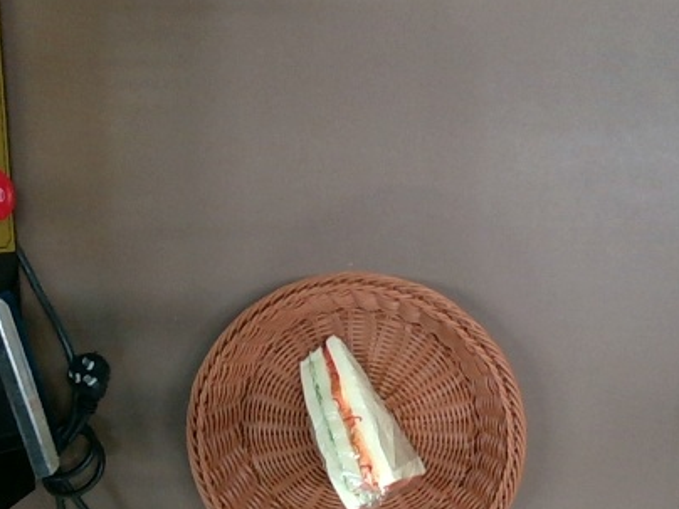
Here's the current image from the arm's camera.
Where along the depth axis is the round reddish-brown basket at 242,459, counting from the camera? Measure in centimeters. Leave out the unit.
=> 60.2
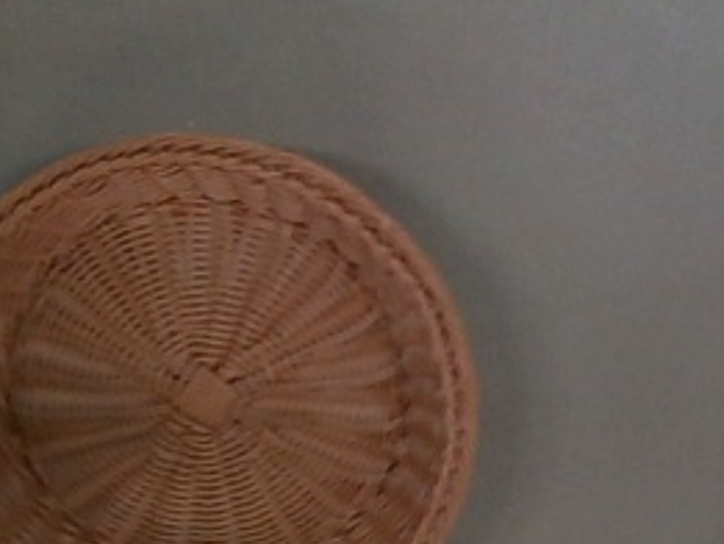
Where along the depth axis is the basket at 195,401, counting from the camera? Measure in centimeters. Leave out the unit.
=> 61.1
